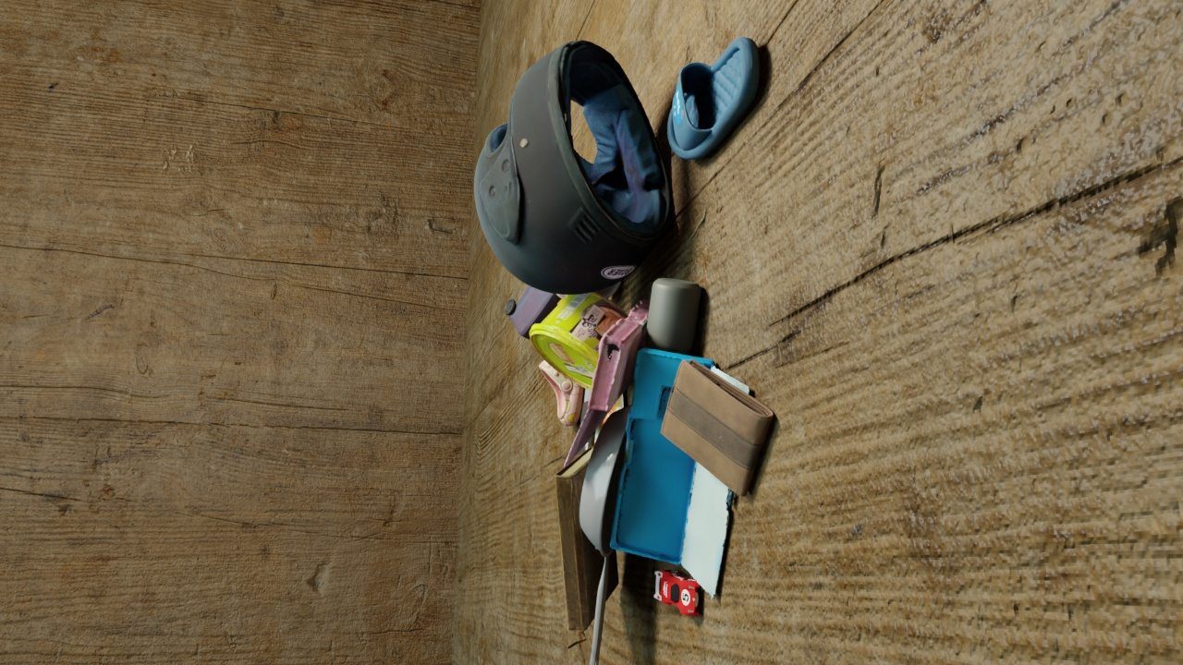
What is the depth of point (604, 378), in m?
1.048
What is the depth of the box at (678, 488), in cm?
96.1
